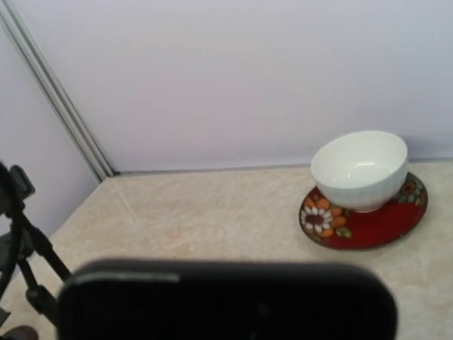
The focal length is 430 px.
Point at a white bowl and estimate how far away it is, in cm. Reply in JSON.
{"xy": [359, 170], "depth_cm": 53.3}
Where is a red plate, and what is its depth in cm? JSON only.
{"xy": [333, 226], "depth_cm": 52.1}
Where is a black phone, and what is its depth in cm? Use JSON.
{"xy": [157, 334], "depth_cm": 8.4}
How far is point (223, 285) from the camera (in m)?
0.08
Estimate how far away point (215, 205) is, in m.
0.68
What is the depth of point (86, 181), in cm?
95.9
